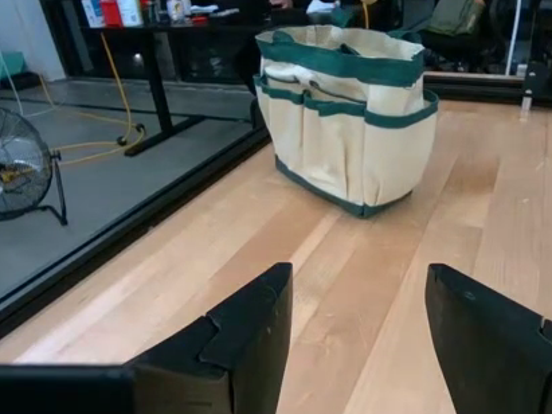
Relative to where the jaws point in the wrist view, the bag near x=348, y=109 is 0.008 m up.
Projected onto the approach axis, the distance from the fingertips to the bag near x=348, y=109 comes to 0.266 m.
